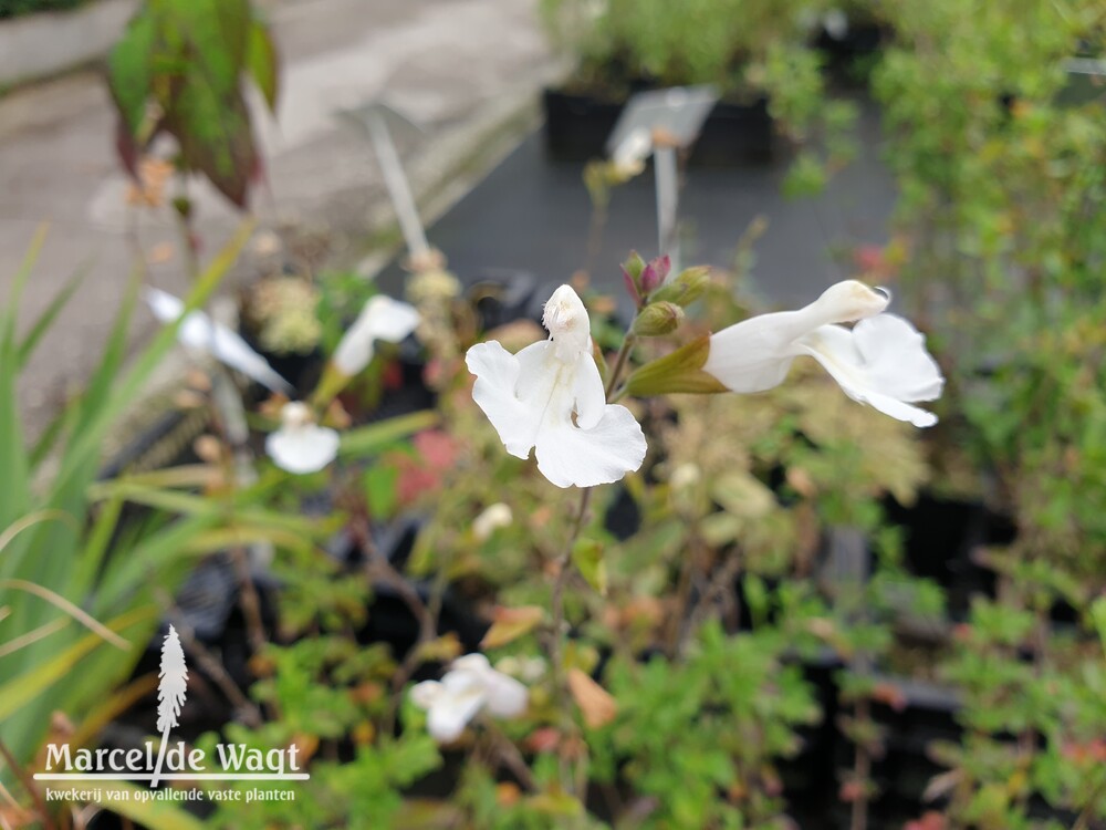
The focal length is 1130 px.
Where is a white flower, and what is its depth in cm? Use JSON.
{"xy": [840, 351], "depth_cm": 14.1}
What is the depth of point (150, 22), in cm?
18.7
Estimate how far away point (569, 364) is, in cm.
12.3
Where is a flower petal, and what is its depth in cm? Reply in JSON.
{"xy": [859, 374], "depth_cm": 13.8}
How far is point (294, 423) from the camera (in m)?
0.202
